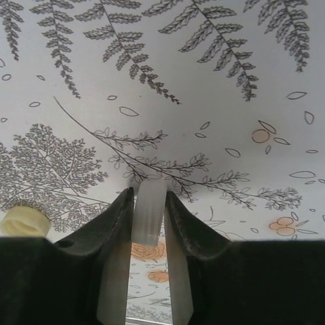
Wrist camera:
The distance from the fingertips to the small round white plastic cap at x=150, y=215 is 1.5cm.
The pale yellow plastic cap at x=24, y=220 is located 8.5cm from the end effector's fingertips.
